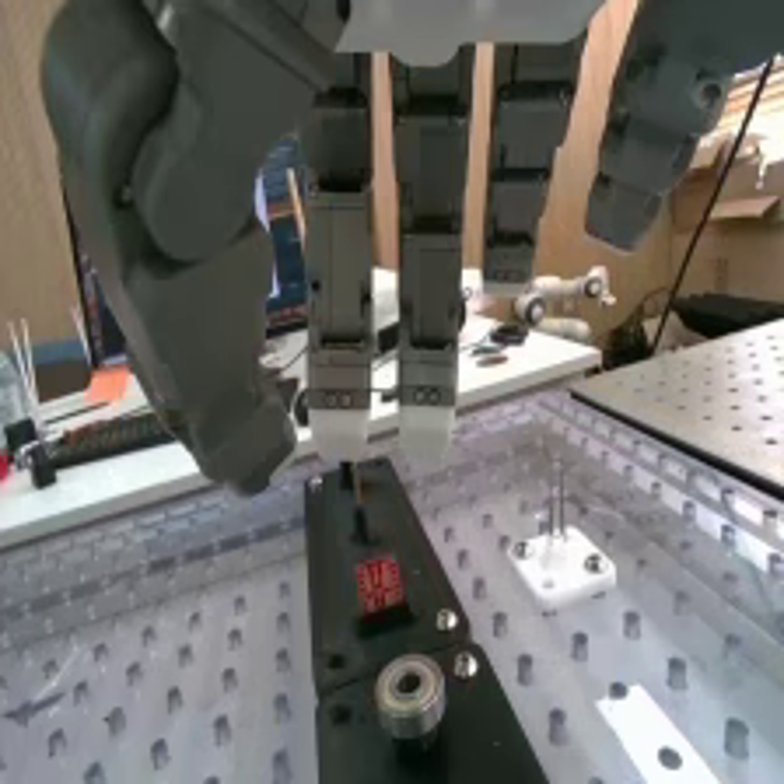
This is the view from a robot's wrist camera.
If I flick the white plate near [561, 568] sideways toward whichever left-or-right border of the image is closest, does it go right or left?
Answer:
right
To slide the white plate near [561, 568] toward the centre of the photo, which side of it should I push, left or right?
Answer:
right
